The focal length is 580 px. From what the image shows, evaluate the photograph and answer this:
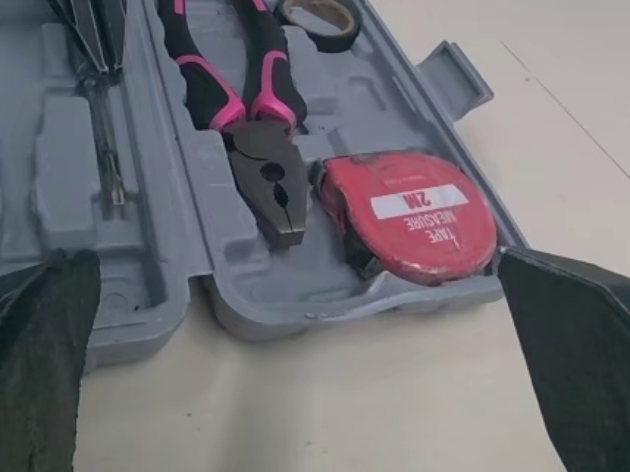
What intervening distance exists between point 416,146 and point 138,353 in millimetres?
147

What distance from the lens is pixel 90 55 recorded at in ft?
0.667

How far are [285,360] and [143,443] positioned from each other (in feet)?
0.160

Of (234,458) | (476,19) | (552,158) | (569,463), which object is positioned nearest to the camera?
(569,463)

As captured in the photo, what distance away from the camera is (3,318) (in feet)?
0.214

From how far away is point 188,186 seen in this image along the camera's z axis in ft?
0.632

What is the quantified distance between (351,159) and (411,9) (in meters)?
0.181

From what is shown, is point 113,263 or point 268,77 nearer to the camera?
point 113,263

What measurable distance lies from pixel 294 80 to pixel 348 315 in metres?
0.117

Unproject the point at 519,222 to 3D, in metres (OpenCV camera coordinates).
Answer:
(0.088, -0.006, 0.262)

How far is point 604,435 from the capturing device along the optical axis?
0.076 meters

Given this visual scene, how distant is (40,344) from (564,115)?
32.3 centimetres

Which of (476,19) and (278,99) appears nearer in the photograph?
(278,99)

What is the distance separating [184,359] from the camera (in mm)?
172

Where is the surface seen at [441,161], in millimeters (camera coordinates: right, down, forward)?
(49, -30, 235)

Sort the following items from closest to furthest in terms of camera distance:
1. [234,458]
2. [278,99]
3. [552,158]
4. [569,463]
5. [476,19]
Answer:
[569,463] → [234,458] → [278,99] → [552,158] → [476,19]

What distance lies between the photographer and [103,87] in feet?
0.686

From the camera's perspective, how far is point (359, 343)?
7.67 inches

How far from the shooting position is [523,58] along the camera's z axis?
0.361m

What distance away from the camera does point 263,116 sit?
22.5 centimetres

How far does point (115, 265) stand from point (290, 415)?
0.227ft

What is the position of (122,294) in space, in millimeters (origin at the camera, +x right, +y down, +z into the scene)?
(-58, 18, 171)

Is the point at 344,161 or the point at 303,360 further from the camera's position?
the point at 344,161
